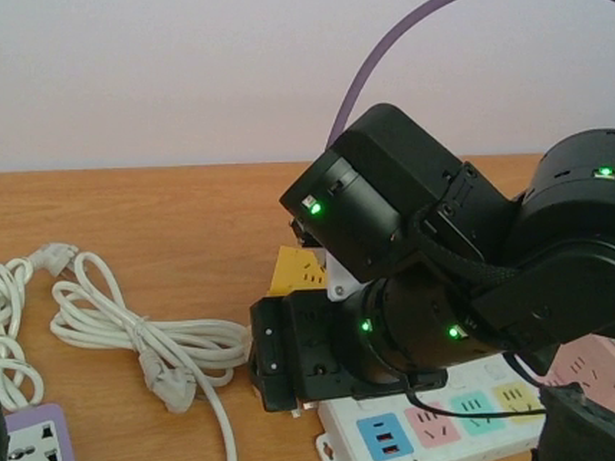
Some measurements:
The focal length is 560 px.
The range from the camera to pixel column 186, row 266 is 55 centimeters.
The range offset of pixel column 578, row 114 beyond pixel column 230, row 374 is 38 centimeters.
The white strip @ column 454, row 422 lies at roughly 44 centimeters from the camera.
Along the camera's viewing axis, pixel column 224, row 417 is 42 centimeters out.
In the real scene, the white strip @ column 454, row 422 and pixel column 578, row 114 are separated by 58 centimeters, point to point.
